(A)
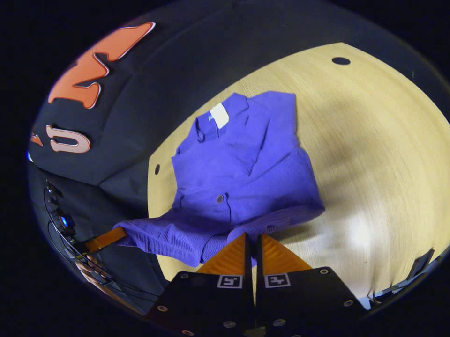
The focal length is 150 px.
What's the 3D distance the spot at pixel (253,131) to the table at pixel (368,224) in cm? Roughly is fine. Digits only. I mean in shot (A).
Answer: 32
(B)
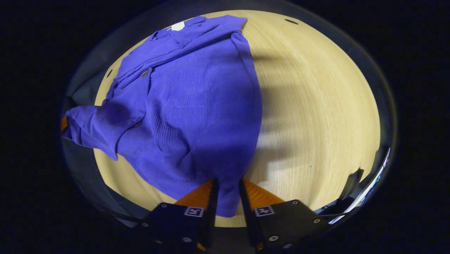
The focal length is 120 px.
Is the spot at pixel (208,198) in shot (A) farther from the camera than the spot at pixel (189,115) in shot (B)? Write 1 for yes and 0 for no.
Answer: 1
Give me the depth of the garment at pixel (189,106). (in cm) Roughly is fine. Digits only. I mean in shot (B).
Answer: 14
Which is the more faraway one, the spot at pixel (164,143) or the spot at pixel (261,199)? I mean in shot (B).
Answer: spot at pixel (164,143)
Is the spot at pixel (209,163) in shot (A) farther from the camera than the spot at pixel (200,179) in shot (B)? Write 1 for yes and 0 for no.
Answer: 1
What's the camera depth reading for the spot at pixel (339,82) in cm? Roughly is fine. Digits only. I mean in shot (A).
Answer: 22
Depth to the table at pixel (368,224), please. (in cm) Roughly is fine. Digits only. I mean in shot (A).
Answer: 14
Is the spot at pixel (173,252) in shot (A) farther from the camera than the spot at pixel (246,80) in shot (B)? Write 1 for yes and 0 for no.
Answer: 1
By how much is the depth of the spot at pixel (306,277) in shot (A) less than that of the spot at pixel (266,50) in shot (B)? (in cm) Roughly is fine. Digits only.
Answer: 8
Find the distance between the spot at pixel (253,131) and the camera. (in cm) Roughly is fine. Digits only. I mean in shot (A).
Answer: 34
